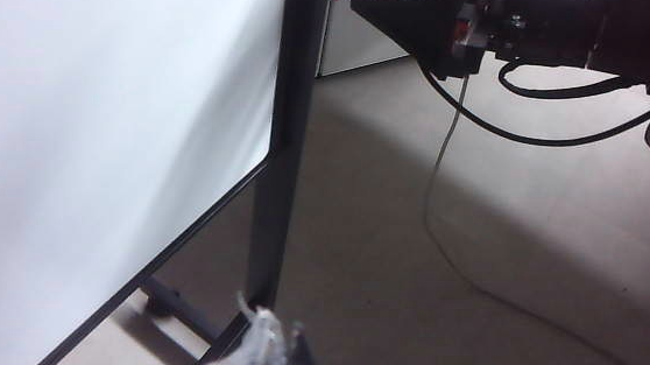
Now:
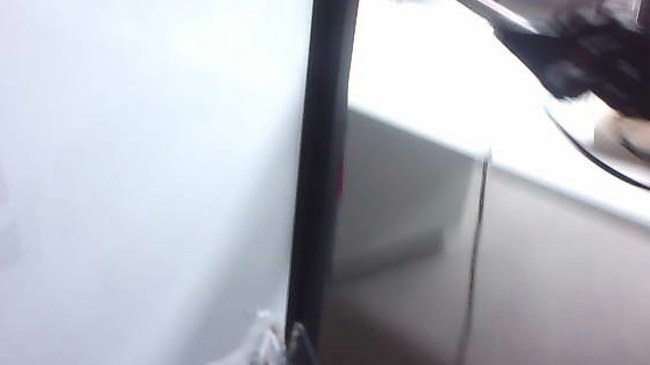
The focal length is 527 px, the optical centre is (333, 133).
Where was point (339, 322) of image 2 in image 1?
[326, 120]
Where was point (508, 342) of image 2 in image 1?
[486, 146]
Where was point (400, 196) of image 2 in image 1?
hidden
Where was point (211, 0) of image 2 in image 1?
out of view
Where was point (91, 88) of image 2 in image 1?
out of view
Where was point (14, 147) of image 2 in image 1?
out of view
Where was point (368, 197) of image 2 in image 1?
hidden
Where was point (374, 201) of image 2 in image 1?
hidden
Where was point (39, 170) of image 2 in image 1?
out of view
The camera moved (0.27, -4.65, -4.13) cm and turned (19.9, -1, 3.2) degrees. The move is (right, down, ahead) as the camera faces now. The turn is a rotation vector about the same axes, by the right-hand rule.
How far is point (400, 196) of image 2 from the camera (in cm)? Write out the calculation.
Same point in image 1: hidden, so can't triangulate
Estimated depth ≈ 136.4 cm
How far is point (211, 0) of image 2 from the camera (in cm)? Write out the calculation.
Same point in image 1: out of view, so can't triangulate
Estimated depth ≈ 27.0 cm
